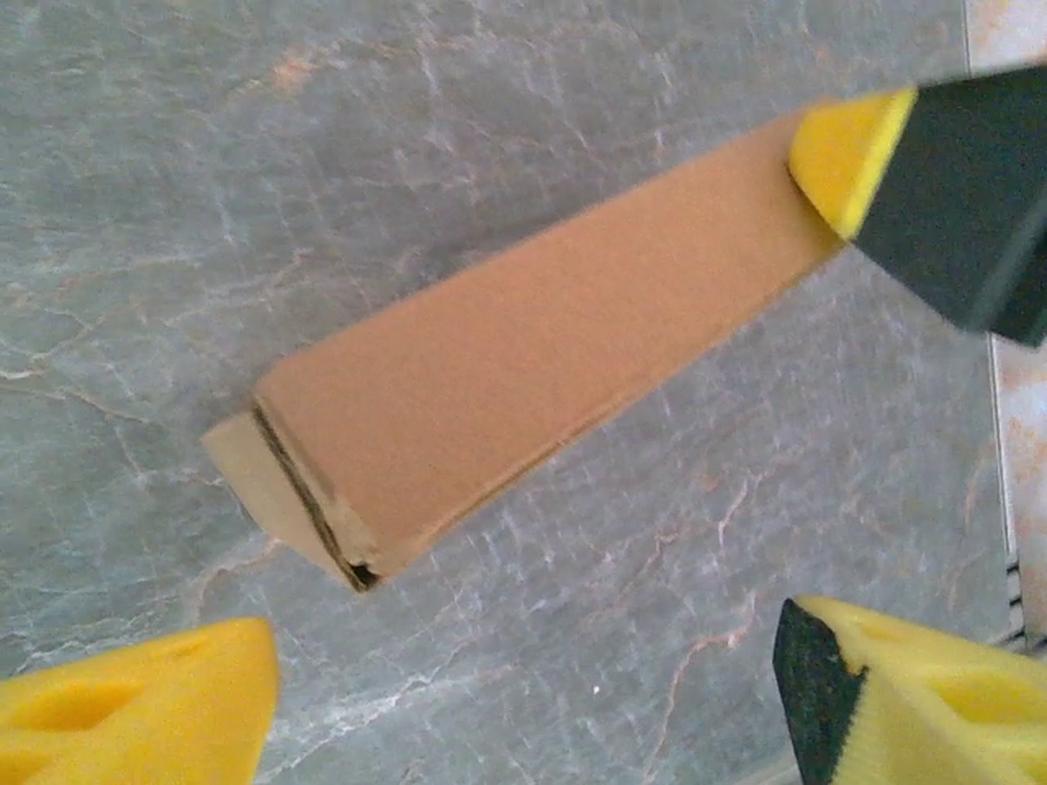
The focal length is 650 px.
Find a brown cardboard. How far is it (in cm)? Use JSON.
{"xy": [404, 417], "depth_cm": 11.9}
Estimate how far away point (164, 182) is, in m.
0.230
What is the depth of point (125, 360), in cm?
22.1
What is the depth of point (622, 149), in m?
0.341
